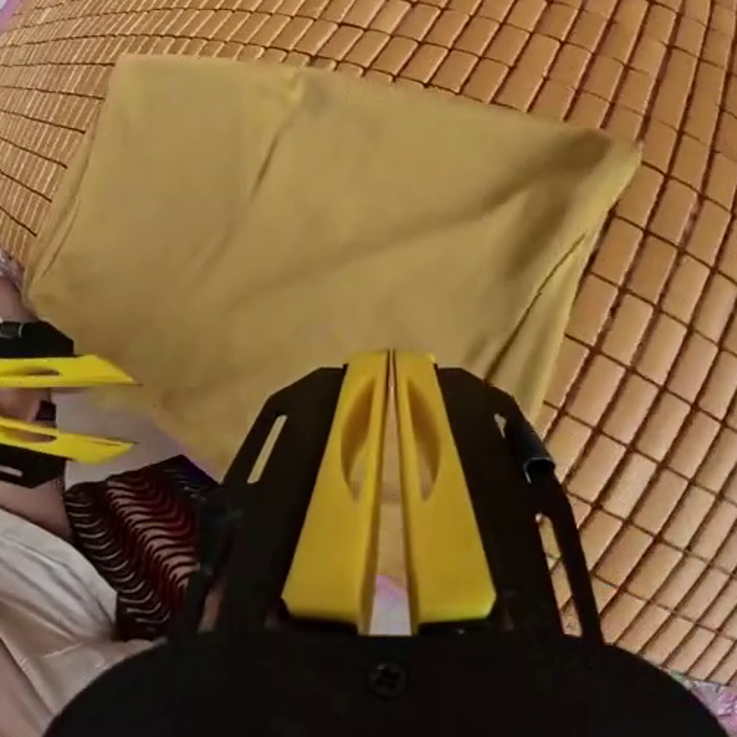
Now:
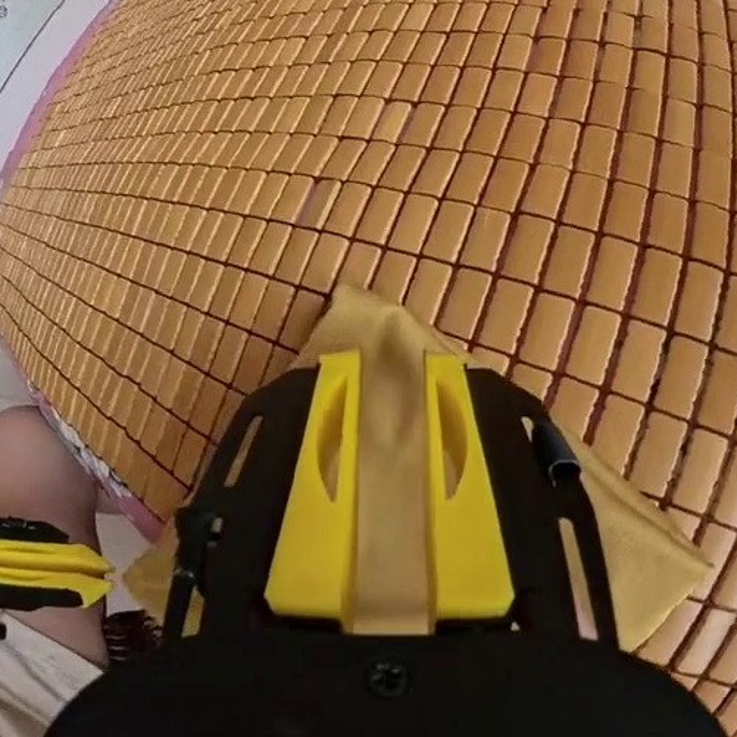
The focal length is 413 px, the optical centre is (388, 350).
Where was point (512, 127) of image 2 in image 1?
[499, 35]
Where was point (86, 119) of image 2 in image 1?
out of view
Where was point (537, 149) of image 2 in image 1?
[518, 56]
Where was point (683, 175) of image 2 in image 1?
[642, 96]
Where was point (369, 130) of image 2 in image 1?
[368, 20]
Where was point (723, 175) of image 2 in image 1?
[678, 102]
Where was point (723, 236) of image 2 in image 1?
[668, 148]
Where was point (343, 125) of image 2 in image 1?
[344, 14]
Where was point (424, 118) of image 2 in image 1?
[420, 17]
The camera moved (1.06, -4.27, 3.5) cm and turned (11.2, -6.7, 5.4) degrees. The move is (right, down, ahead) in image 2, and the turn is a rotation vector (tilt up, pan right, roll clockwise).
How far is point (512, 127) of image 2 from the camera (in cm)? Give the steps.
Same point in image 1: (499, 35)
Lens distortion: too large to triangulate
Depth ≈ 25.1 cm
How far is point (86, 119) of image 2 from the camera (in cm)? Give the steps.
Same point in image 1: out of view, so can't triangulate
Depth ≈ 53.3 cm
